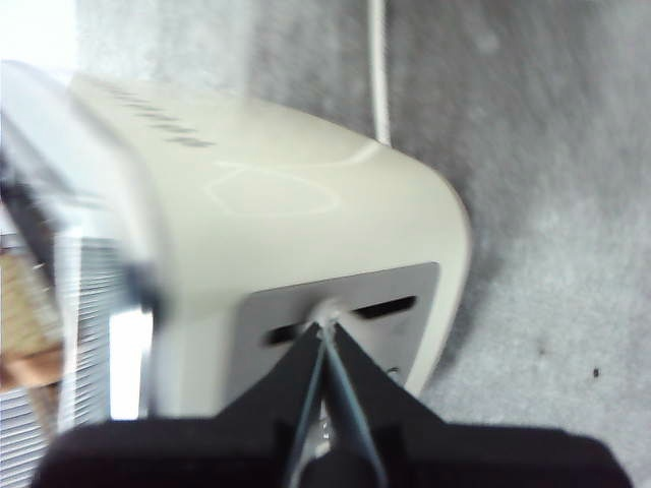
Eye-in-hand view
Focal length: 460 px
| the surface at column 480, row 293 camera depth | 0.25 metres. |
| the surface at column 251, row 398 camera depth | 0.09 metres. |
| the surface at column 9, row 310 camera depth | 0.21 metres. |
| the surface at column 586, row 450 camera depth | 0.06 metres. |
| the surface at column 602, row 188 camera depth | 0.20 metres. |
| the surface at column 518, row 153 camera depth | 0.23 metres. |
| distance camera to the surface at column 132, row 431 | 0.06 metres. |
